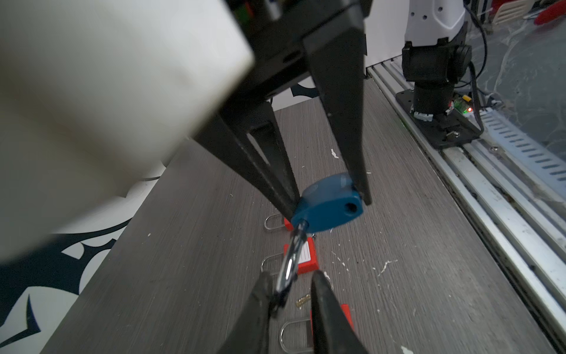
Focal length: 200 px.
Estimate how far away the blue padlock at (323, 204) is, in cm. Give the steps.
Actual size ~ 3.7 cm
Endpoints: (291, 218), (357, 191)
Size in the image = sqrt((357 - 291)**2 + (218 - 191)**2) = 71 px
Depth = focal length * actual size / size in the image = 200 * 3.7 / 71 = 10.4 cm
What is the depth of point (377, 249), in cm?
27.2
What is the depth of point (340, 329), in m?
0.061
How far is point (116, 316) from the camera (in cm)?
34.4
